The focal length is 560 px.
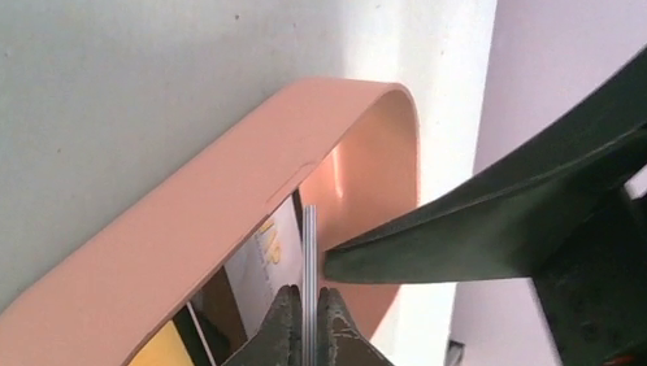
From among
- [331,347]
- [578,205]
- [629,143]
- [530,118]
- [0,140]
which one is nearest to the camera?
[331,347]

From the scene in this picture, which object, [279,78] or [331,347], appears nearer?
[331,347]

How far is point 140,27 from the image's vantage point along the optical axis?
0.150 m

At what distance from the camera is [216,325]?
0.169m

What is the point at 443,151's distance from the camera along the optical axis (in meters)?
0.433

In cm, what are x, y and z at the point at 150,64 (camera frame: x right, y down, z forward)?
(-4.7, -3.2, 15.5)

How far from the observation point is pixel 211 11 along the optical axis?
0.568 ft

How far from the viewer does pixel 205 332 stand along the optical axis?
6.48 inches

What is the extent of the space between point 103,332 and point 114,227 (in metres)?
0.037

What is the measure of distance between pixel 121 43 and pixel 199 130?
39 millimetres

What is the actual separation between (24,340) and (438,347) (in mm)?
495

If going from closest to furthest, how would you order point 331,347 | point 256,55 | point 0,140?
1. point 331,347
2. point 0,140
3. point 256,55

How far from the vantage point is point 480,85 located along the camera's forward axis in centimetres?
49.2

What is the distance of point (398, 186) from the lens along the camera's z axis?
245 mm

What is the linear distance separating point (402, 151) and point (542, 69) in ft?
1.229

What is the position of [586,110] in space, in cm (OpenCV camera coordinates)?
(7.2, -1.9, 15.5)

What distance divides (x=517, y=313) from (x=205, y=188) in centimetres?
55.9

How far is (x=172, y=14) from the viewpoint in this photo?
15.9 centimetres

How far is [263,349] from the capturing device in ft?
0.318

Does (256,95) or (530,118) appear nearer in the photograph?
(256,95)

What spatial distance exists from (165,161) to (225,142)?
0.019 metres

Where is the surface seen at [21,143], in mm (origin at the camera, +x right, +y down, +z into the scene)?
(-67, -9, 124)
